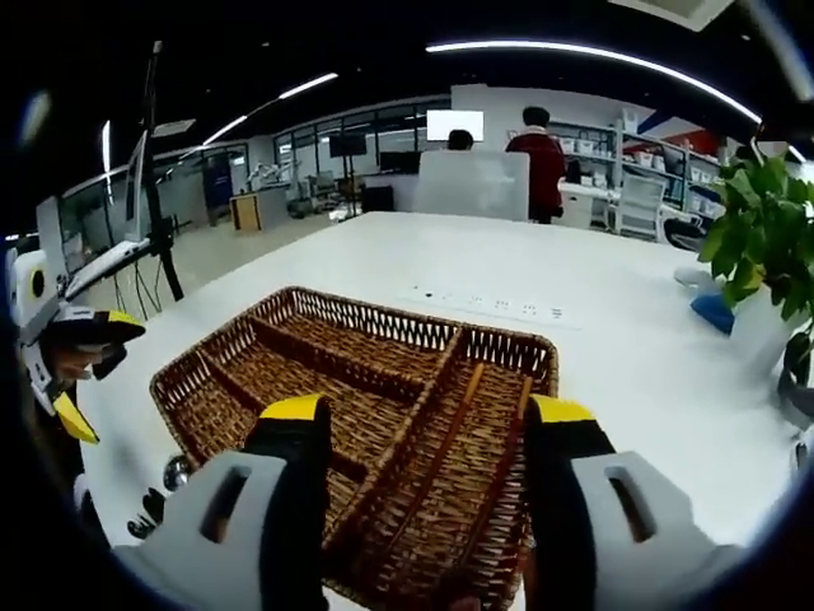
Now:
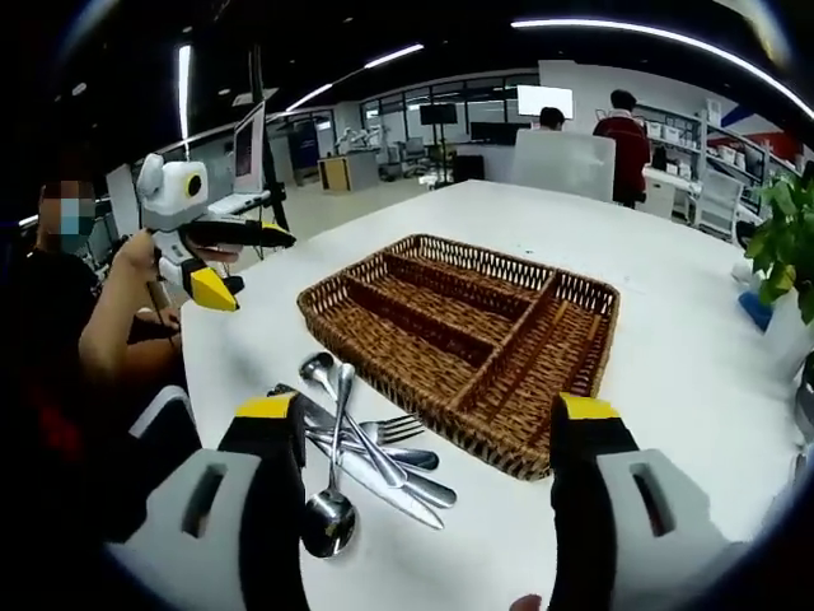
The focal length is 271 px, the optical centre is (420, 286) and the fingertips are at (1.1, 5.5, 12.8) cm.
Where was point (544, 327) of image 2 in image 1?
[453, 409]
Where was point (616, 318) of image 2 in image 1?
[555, 374]
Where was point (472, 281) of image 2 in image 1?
[350, 353]
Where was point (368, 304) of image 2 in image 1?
[229, 388]
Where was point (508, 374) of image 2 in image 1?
[402, 491]
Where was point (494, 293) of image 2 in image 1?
[374, 373]
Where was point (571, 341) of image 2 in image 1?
[493, 424]
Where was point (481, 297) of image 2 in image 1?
[360, 376]
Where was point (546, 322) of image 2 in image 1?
[454, 400]
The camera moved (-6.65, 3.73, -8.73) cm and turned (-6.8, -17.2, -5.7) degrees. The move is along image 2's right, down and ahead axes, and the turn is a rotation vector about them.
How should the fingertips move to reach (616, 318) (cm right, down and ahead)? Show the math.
Same point in image 1: (555, 374)
Lens distortion: too large to triangulate
Depth: about 23.2 cm
Right of the camera: about 20.8 cm
Down from the camera: about 3.4 cm
Offset = (right, down, depth) - fingertips = (20.8, 3.4, 23.2) - (1.1, 5.5, 12.8) = (19.7, -2.1, 10.4) cm
Would closing now pinch that exact spot? no
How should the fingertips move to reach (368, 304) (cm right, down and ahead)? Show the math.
Same point in image 1: (229, 388)
Lens distortion: too large to triangulate
Depth: about 36.8 cm
Right of the camera = (x - centre x) * depth / focal length = (368 - 420) * 36.8 / 271 = -7.1 cm
Down from the camera = (y - centre y) * depth / focal length = (304 - 286) * 36.8 / 271 = 2.4 cm
Offset = (right, down, depth) - fingertips = (-7.1, 2.4, 36.8) - (1.1, 5.5, 12.8) = (-8.2, -3.1, 24.0) cm
Would closing now pinch that exact spot? no
